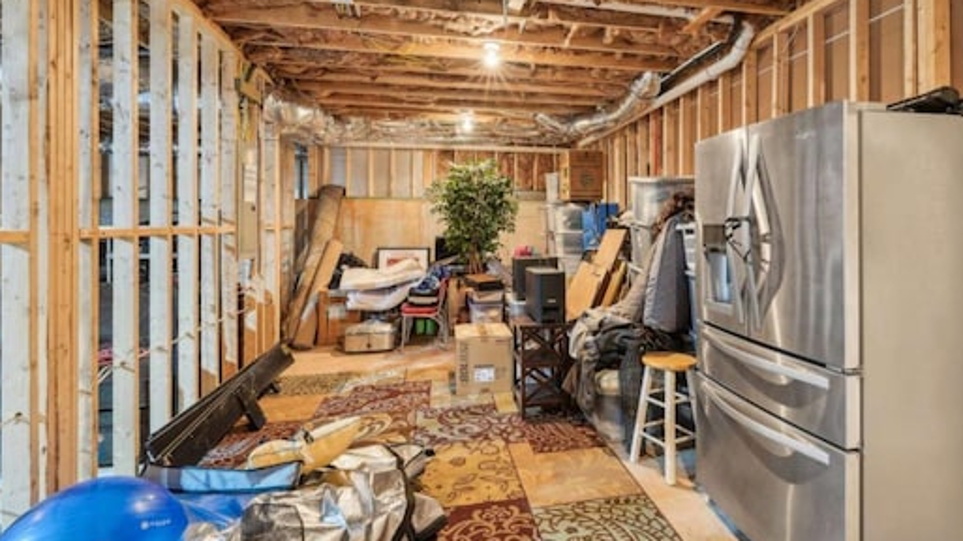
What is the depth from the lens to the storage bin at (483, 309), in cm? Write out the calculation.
Edge pixels: (468, 309), (504, 309)
Physical size across the view ≈ 36.3 cm
Apparent size = 504 − 468 = 36 px
Focal length ≈ 480 px
Depth = focal length × physical size / apparent size = 480 × 36.3 / 36 = 484.0 cm
